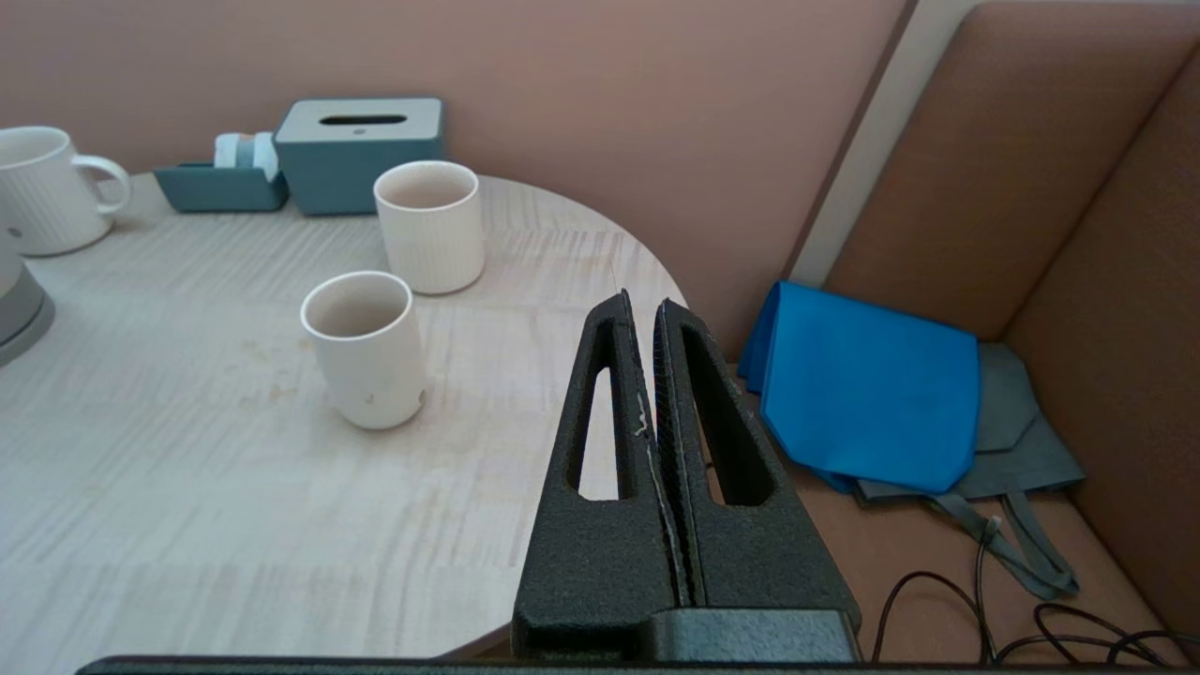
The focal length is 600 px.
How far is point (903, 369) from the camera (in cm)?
81.3
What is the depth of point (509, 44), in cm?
68.0
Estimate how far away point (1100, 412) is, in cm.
75.5
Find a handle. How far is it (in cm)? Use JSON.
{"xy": [85, 160], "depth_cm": 58.8}
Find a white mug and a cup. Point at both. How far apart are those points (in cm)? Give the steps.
White mug: at (356, 310), depth ≈ 44.4 cm
Cup: at (56, 214), depth ≈ 58.2 cm
Difference in the image plane ≈ 36.7 cm
Depth difference = 58.2 − 44.4 = 13.8 cm
Straight-line distance = √(difference in the image plane² + depth difference²) = √(36.7² + 13.8²) = 39.2 cm
